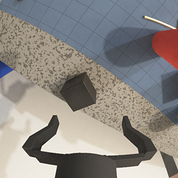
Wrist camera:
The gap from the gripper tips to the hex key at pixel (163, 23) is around 19.9 centimetres.
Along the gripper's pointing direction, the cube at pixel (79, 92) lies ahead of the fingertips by 3.2 centimetres.
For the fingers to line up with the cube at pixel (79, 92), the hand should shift 1.7 centimetres left.
